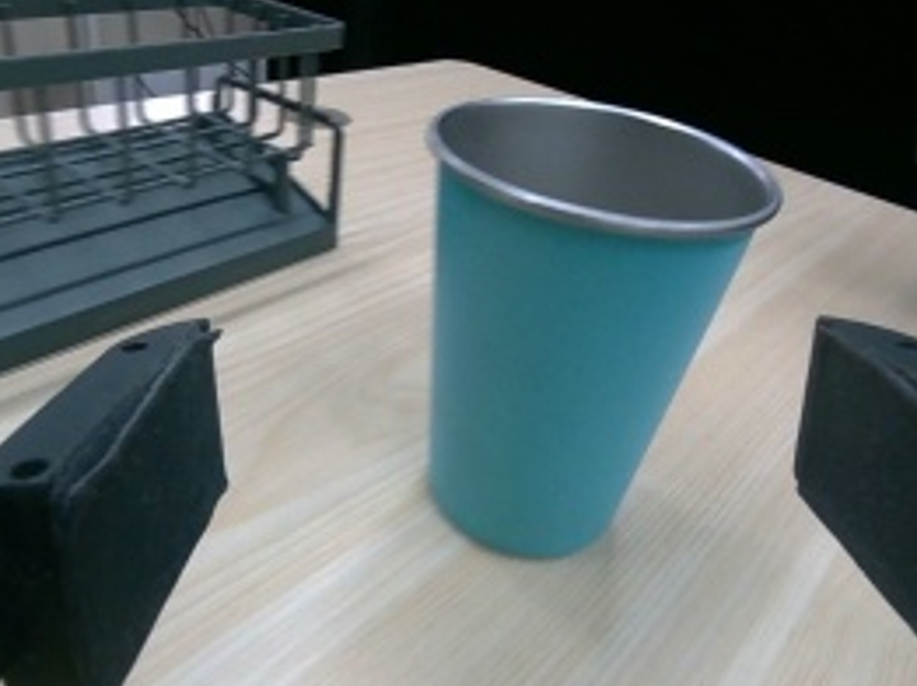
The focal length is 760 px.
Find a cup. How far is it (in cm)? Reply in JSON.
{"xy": [575, 327], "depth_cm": 16.9}
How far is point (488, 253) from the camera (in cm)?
17.0
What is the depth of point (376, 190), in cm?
43.3
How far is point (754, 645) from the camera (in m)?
0.201
